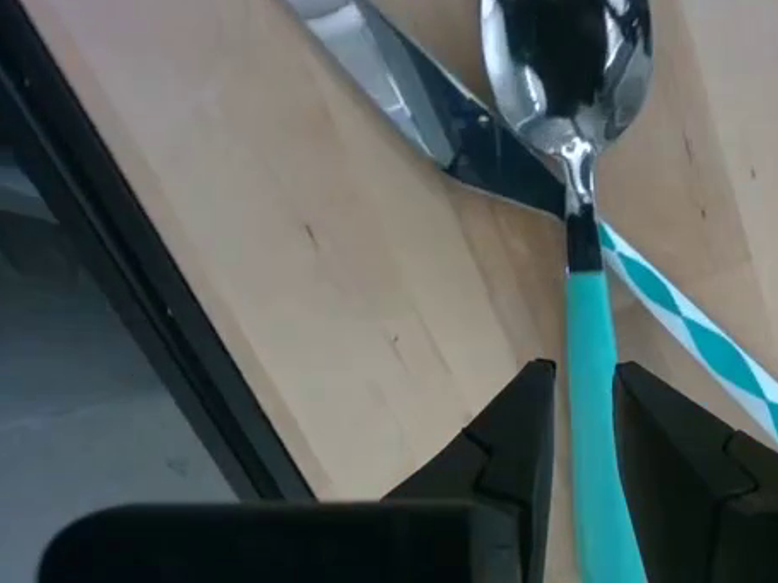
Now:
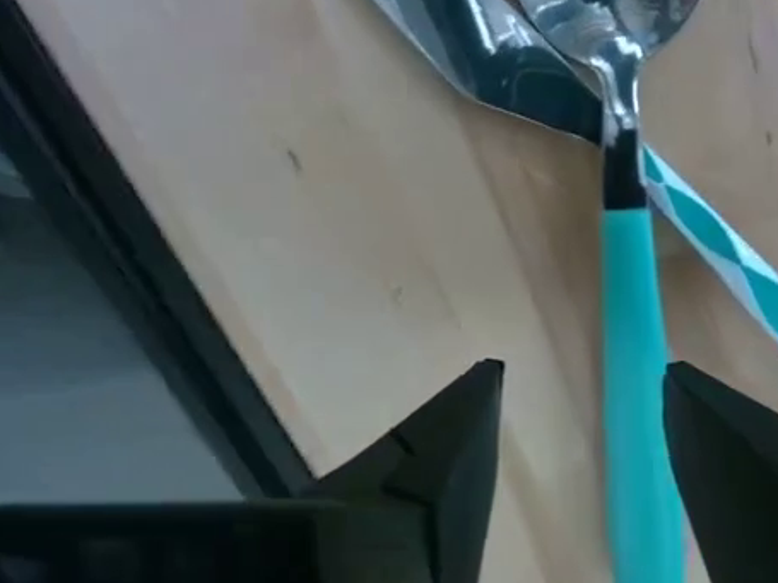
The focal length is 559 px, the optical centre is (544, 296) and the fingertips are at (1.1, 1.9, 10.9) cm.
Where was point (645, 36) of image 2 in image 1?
[597, 138]
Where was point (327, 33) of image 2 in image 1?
[340, 133]
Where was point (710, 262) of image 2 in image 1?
[655, 314]
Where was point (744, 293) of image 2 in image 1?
[685, 339]
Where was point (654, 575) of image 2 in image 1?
out of view
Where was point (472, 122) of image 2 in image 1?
[459, 200]
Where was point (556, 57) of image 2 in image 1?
[528, 151]
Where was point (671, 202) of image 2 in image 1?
[622, 265]
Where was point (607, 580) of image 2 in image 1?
out of view
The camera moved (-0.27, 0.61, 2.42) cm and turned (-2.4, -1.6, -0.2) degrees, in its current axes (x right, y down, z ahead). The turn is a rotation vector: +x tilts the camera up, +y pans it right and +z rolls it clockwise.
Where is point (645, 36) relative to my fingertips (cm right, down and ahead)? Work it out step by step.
In image 1: (597, 138)
Lens distortion: small
Corrected for the turn = (597, 138) rotated by (2.4, 1.6, 0.2) degrees = (614, 112)
Parallax in y = 112 - 36 = 76 px
Pixels from centre = 112 - 296 = -184 px
Depth = (focal length * move down - pixels from centre * move ahead) / parallax = (559 * 0.61 - (-184) * 2.42) / 76 = (340.99 - (-445.28)) / 76 = 786.27 / 76 = 10.3 cm
Right of the camera = (x - centre x) * depth / focal length = (645 - 544) * 10.3 / 559 = 1.9 cm
Down from the camera = (y - centre y) * depth / focal length = (36 - 296) * 10.3 / 559 = -4.8 cm
Offset = (right, down, depth) - fingertips = (1.9, -4.8, 10.3) - (1.1, 1.9, 10.9) = (0.8, -6.7, -0.6) cm
Would closing now pinch that exact spot? no
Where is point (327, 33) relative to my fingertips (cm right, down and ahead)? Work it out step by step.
In image 1: (340, 133)
Lens distortion: small
Corrected for the turn = (340, 133) rotated by (2.4, 1.6, 0.2) degrees = (356, 108)
Parallax in y = 108 - 33 = 75 px
Pixels from centre = 108 - 296 = -188 px
Depth = (focal length * move down - pixels from centre * move ahead) / parallax = (559 * 0.61 - (-188) * 2.42) / 75 = (340.99 - (-454.96)) / 75 = 795.95 / 75 = 10.6 cm
Right of the camera = (x - centre x) * depth / focal length = (327 - 544) * 10.6 / 559 = -4.1 cm
Down from the camera = (y - centre y) * depth / focal length = (33 - 296) * 10.6 / 559 = -5.0 cm
Offset = (right, down, depth) - fingertips = (-4.1, -5.0, 10.6) - (1.1, 1.9, 10.9) = (-5.2, -6.9, -0.3) cm
Would closing now pinch that exact spot? no
